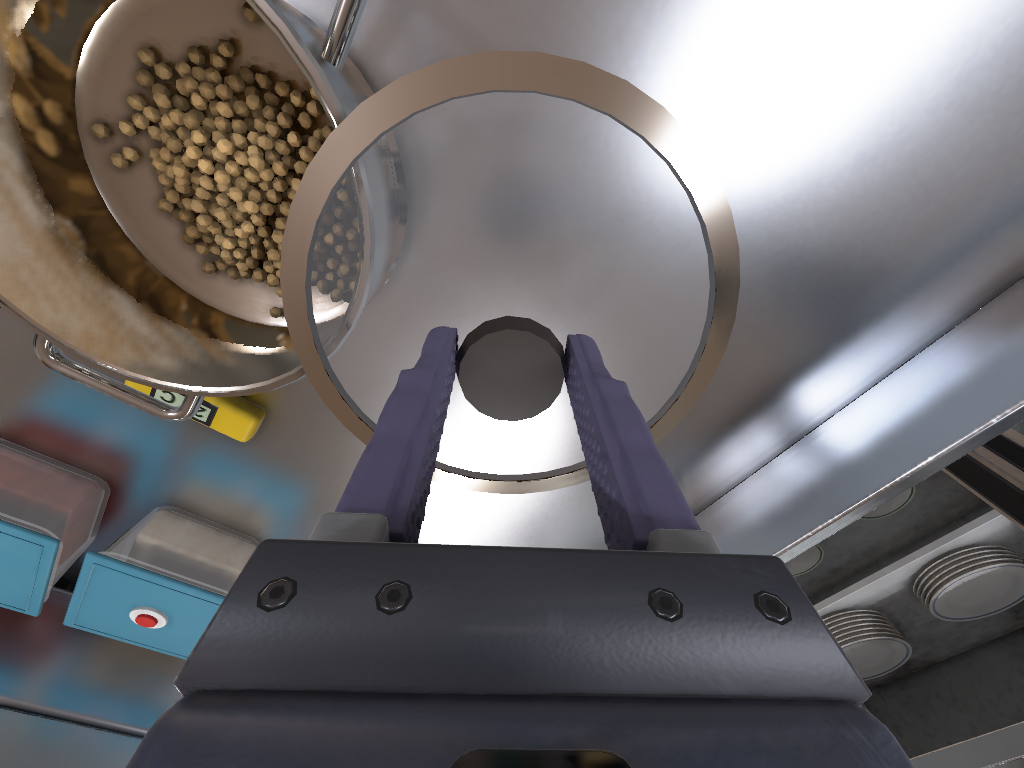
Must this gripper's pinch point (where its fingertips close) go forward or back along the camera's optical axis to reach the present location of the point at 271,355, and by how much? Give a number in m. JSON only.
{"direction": "forward", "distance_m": 0.096}

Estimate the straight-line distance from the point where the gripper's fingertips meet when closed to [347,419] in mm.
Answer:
104

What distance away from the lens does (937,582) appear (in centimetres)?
107.8

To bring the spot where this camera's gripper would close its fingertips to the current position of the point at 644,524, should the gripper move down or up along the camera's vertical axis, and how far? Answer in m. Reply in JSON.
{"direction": "down", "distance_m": 0.043}

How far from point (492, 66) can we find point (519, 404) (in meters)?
0.120

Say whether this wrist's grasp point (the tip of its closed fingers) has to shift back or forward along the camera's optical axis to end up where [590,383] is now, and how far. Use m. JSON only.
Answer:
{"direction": "back", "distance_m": 0.038}

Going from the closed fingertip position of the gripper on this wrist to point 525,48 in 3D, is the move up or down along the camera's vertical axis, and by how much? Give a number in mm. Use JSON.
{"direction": "up", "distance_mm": 179}

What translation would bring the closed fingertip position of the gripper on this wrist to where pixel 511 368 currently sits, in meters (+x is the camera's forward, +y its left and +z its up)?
(-0.017, 0.000, -0.009)

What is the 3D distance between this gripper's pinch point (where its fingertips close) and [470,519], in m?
0.309

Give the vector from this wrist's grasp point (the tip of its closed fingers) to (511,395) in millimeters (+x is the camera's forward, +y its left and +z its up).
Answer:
(-11, 0, -19)

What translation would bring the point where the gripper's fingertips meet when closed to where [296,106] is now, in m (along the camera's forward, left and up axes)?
(0.070, 0.126, 0.148)

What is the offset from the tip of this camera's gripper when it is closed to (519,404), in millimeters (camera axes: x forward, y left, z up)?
(-9, -3, -22)

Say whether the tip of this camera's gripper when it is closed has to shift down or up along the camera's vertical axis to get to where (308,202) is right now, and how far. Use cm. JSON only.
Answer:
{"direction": "up", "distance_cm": 5.8}

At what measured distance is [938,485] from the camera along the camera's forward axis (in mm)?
1424

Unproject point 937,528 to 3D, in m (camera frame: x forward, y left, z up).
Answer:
(1.537, -1.616, -0.549)

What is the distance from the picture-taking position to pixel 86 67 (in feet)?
0.751

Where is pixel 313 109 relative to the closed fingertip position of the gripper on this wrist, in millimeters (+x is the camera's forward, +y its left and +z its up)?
(68, 116, 146)

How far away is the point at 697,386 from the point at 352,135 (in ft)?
0.614

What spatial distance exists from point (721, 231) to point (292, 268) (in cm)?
18.1

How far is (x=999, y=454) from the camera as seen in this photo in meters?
0.749
